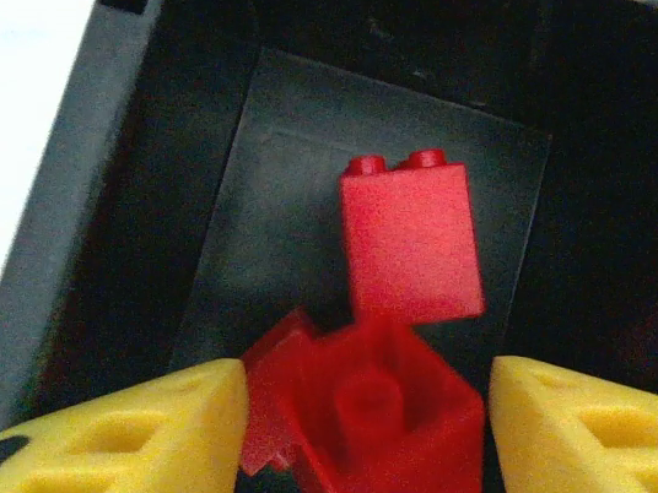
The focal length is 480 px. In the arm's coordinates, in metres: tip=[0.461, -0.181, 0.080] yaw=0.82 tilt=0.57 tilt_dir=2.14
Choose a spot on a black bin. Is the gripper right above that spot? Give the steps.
Black bin: pixel (270, 43)
Where the gripper would land: (367, 382)
Error right in the image ≈ -0.021 m
Error up in the image ≈ 0.088 m
Image right, in the arm's axes = (cos(yaw), sin(yaw)) = (cos(0.82), sin(0.82)) = (0.682, 0.731)
Image up, in the arm's axes = (-sin(yaw), cos(yaw)) = (-0.731, 0.682)
Move = error right · image right + error up · image up = -0.021 · (0.682, 0.731) + 0.088 · (-0.731, 0.682) = (-0.079, 0.045) m
New position = tip + move = (0.461, -0.181) + (-0.079, 0.045) = (0.382, -0.136) m
Distance to move = √((-0.079)² + 0.045²) = 0.091 m
Lined up (within 0.02 m)? 0.091 ≥ 0.02, so no
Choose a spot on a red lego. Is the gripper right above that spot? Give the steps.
Red lego: pixel (408, 215)
Where the gripper would land: (367, 382)
Error right in the image ≈ 0.013 m
Error up in the image ≈ 0.034 m
Image right, in the arm's axes = (cos(yaw), sin(yaw)) = (cos(0.82), sin(0.82)) = (0.682, 0.731)
Image up, in the arm's axes = (-sin(yaw), cos(yaw)) = (-0.731, 0.682)
Move = error right · image right + error up · image up = 0.013 · (0.682, 0.731) + 0.034 · (-0.731, 0.682) = (-0.016, 0.033) m
New position = tip + move = (0.461, -0.181) + (-0.016, 0.033) = (0.445, -0.148) m
Distance to move = √((-0.016)² + 0.033²) = 0.037 m
Lined up (within 0.02 m)? 0.037 ≥ 0.02, so no
